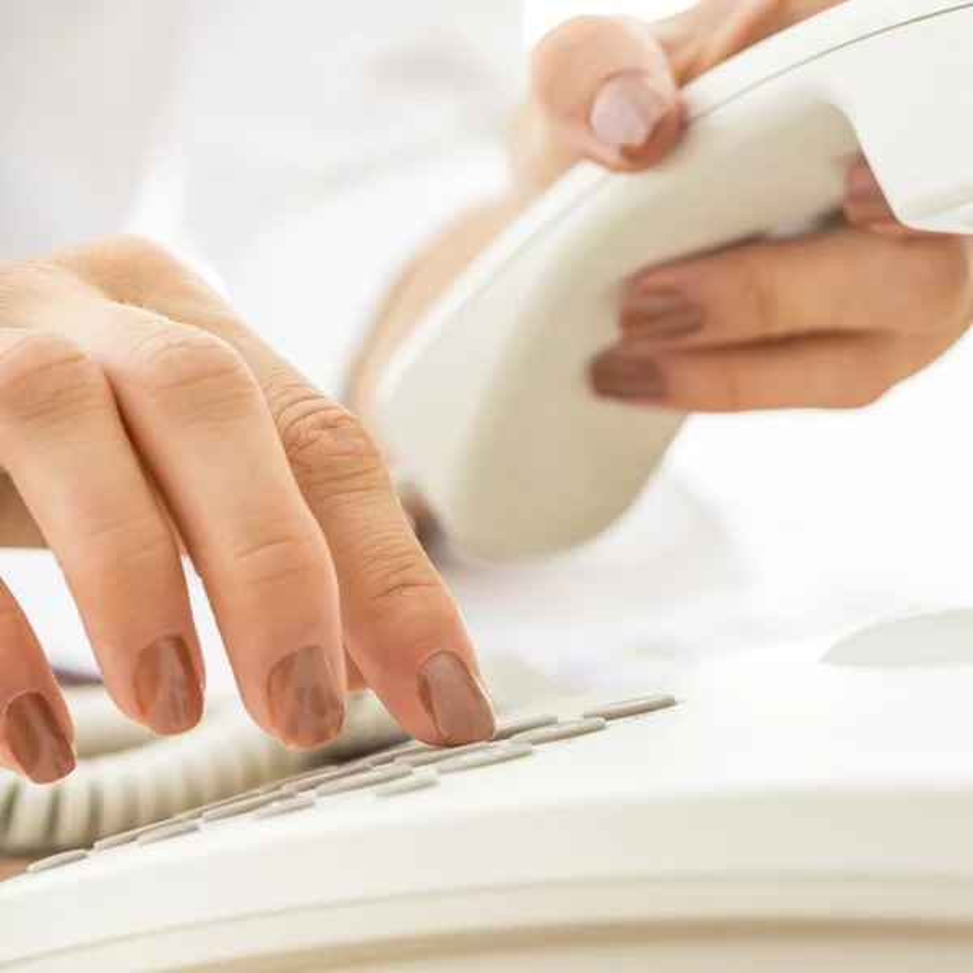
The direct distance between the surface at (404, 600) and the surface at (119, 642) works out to 2 inches.
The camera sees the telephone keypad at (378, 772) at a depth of 10 inches.
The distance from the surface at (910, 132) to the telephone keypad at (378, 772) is 6 inches.
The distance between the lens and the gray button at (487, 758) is 10 inches.
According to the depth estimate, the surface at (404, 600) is 11 inches from the camera.
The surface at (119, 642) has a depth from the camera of 10 inches.
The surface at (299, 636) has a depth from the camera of 10 inches.
